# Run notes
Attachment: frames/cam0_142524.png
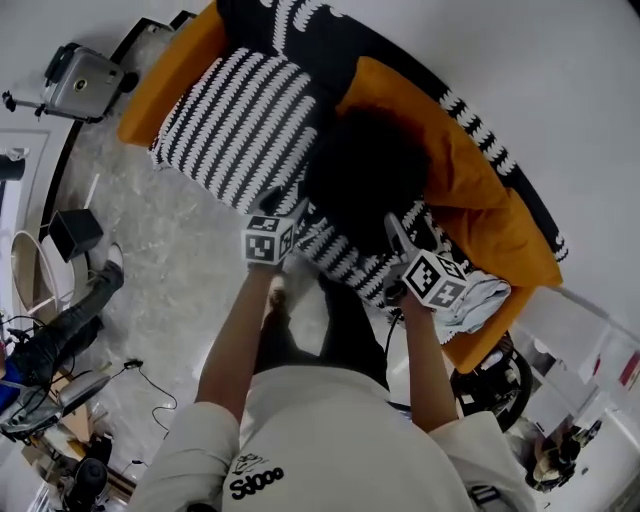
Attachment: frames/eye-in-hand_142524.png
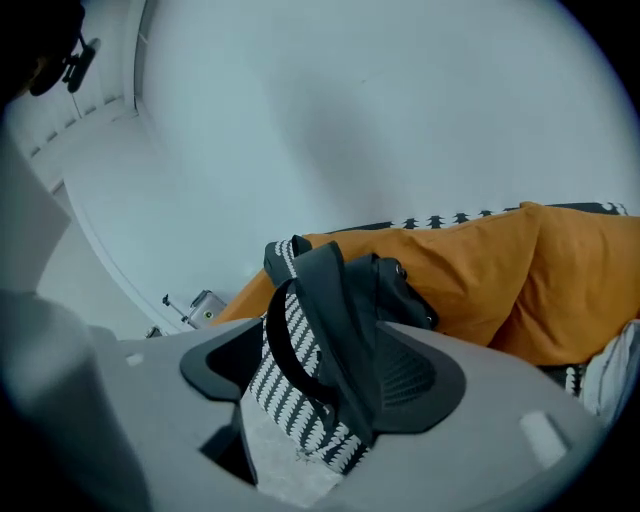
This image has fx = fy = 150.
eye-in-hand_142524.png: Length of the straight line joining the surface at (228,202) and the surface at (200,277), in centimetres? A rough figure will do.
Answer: 95 centimeters.
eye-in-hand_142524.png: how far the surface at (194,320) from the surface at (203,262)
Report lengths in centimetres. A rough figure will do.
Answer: 58 centimeters.
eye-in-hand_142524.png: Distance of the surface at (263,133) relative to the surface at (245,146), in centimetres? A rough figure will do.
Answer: 13 centimeters.
